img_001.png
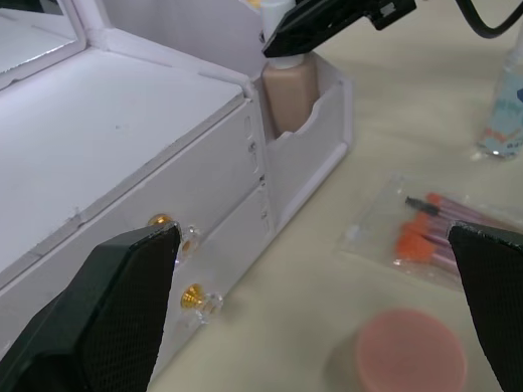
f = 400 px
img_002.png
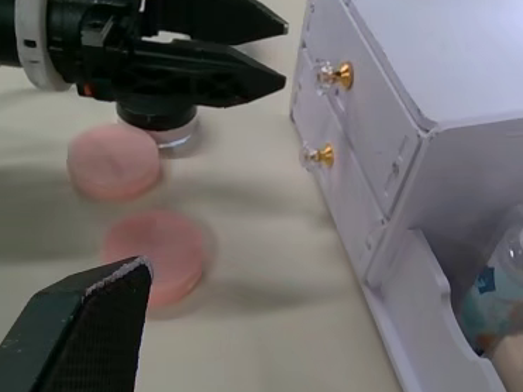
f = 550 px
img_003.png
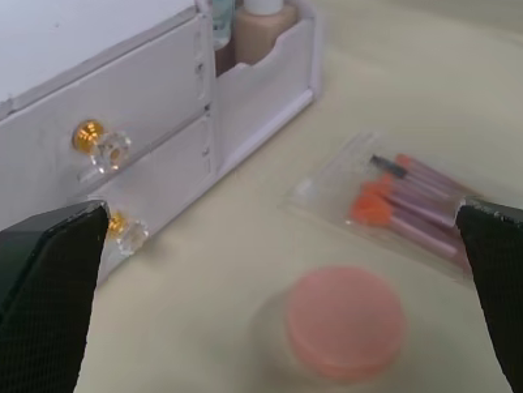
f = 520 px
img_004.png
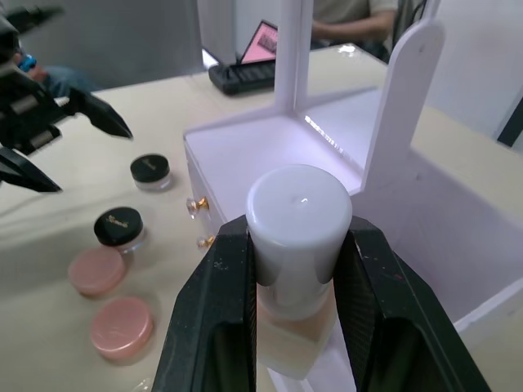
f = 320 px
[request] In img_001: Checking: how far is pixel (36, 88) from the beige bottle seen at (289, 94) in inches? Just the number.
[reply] 6.2
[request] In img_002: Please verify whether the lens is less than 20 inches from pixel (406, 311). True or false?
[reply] True.
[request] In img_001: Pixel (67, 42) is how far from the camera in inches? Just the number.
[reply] 10.0
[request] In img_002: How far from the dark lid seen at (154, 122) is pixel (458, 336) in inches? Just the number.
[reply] 8.7
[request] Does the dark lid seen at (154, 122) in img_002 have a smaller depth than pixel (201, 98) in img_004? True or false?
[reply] True.
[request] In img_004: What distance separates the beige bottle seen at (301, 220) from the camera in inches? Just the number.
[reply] 3.0
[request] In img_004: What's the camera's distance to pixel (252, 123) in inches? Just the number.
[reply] 13.8
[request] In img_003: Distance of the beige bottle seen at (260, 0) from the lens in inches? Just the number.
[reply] 12.2
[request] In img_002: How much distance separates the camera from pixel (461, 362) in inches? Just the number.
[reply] 8.5
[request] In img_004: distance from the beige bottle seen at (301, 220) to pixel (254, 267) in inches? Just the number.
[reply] 0.8
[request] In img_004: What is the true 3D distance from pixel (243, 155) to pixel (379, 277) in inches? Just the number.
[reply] 9.9
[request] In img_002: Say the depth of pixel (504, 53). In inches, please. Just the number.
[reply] 10.0
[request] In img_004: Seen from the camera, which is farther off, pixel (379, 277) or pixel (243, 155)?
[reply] pixel (243, 155)
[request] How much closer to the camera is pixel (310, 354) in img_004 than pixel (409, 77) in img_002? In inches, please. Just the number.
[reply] 5.1
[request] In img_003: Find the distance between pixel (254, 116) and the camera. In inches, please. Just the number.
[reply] 12.5
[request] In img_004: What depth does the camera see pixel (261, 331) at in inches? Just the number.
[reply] 3.9
